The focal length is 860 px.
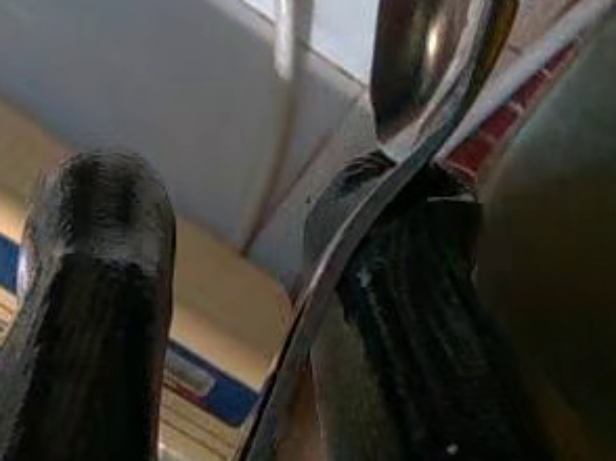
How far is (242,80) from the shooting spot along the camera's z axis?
0.471m

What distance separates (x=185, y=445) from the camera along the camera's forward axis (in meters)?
0.342

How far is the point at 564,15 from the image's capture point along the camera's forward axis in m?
0.381

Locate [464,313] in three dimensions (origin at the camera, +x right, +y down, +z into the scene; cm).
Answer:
(1.3, 0.7, 7.6)

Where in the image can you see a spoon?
(436, 1)

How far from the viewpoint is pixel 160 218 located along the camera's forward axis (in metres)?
0.094

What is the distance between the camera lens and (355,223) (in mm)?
88

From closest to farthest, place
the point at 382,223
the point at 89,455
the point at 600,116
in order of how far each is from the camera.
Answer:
the point at 89,455 → the point at 382,223 → the point at 600,116

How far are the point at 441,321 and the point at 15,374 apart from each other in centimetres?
3.6

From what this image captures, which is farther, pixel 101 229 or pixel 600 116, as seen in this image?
pixel 600 116

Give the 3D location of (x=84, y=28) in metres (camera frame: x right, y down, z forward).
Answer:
(-0.126, -0.115, 0.464)

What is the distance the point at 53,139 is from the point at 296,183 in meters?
0.144

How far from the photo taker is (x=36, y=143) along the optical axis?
1.256 ft

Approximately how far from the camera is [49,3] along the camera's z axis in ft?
1.510

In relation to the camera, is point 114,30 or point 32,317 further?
point 114,30

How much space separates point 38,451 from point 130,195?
1.51 inches

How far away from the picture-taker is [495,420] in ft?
0.222

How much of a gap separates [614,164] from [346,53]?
152 millimetres
